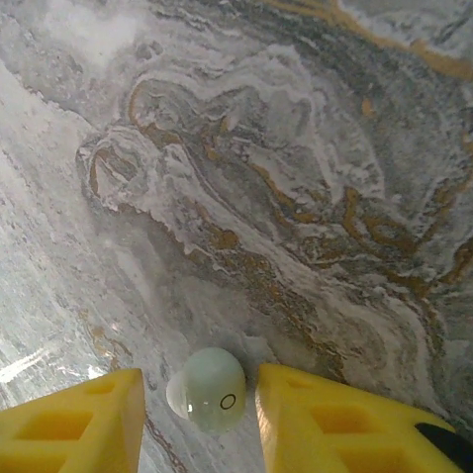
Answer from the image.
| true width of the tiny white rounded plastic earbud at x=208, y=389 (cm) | 1.8 |
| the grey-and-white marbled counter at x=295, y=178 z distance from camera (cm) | 7.3 |
